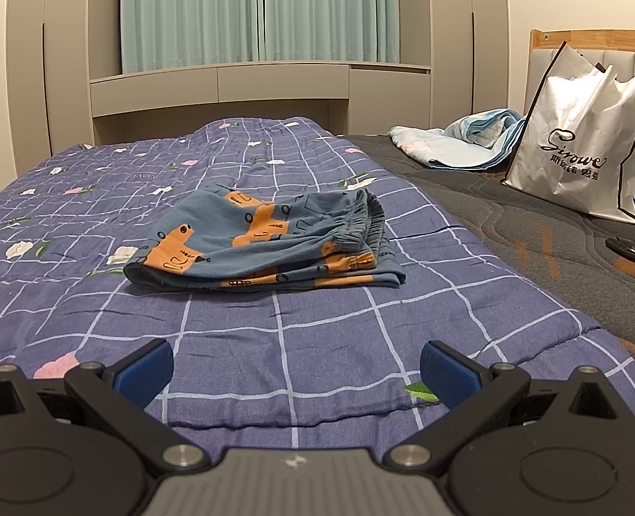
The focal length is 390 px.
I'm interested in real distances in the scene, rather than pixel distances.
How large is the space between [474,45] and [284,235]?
217.7cm

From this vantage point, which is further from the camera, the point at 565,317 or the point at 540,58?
the point at 540,58

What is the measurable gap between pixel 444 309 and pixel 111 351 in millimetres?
229

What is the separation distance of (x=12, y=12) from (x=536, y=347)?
8.484 ft

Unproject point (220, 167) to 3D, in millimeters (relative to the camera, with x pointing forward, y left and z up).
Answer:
(751, 195, 184)

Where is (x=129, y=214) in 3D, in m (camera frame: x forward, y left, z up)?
(0.539, 0.287, 0.066)

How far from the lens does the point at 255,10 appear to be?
2.019 m

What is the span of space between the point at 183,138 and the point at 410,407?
138.9 cm

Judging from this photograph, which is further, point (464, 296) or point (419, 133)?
point (419, 133)

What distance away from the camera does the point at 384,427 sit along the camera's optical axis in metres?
0.183

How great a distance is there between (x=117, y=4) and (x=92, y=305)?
2524mm

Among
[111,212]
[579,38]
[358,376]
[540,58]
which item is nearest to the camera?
[358,376]

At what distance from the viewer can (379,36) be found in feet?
7.231

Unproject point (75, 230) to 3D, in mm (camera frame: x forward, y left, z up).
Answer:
(473, 344, 39)

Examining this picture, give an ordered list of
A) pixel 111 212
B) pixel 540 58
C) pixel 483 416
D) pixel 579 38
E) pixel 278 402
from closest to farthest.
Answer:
pixel 483 416, pixel 278 402, pixel 111 212, pixel 579 38, pixel 540 58

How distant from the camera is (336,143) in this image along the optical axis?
88.3 centimetres

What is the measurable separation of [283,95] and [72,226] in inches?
62.59

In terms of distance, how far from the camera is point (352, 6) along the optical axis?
2093 millimetres

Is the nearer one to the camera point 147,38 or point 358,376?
point 358,376

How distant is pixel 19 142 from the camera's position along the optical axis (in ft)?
5.392

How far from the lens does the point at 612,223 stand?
1.928 ft

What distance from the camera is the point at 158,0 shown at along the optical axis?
1.880 metres

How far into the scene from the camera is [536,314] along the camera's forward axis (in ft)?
0.790
